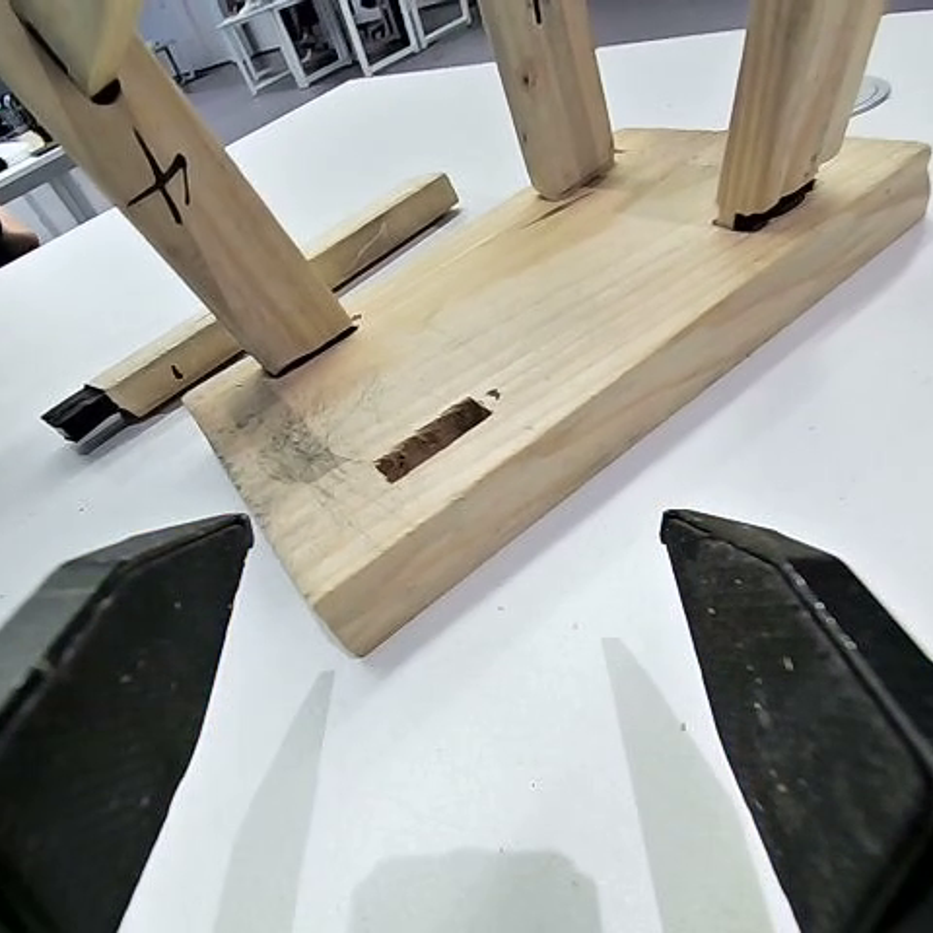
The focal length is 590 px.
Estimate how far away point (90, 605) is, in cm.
6.3
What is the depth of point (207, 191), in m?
0.190
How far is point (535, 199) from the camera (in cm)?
26.4
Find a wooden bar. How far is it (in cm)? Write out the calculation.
Location: (543, 37)
Endpoints: (507, 101), (599, 83)
Span in the image = √((599 - 507)² + (101 - 83)²) = 94 px
Actual span ≈ 3.7 cm
Distance = focal length · actual span / span in the image = 590 · 3.7 / 94 = 23.2 cm
